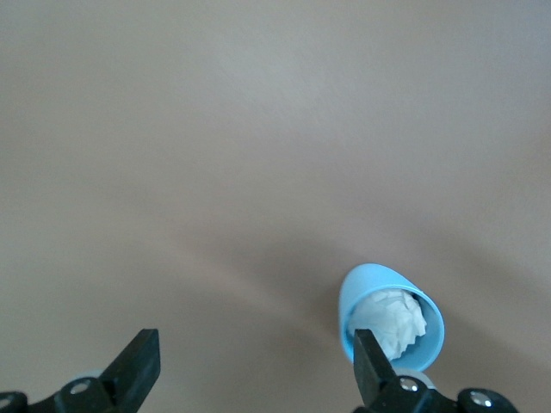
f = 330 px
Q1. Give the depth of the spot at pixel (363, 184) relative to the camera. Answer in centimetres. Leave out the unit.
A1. 34.3

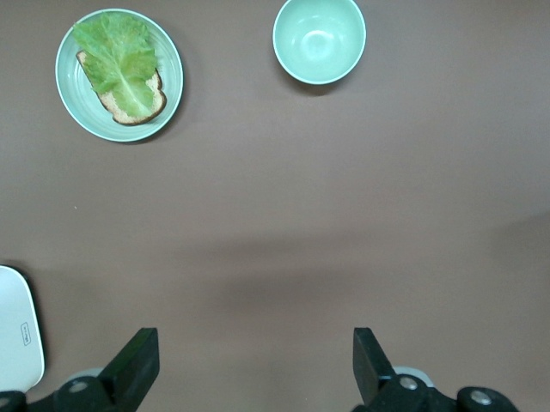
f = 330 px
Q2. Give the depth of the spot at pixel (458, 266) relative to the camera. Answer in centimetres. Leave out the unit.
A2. 58.5

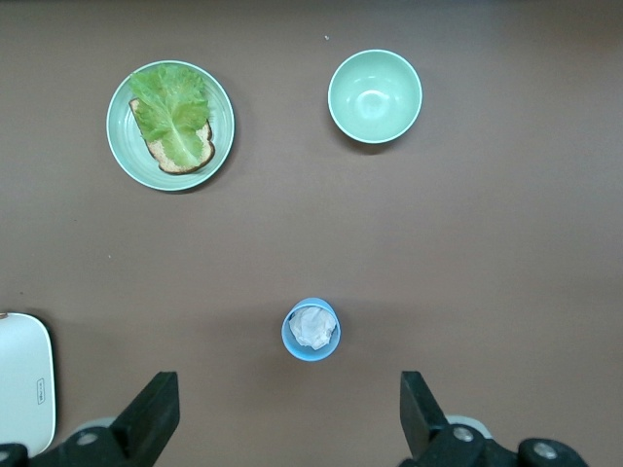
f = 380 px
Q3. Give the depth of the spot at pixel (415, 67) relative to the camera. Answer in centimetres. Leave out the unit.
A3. 59.1

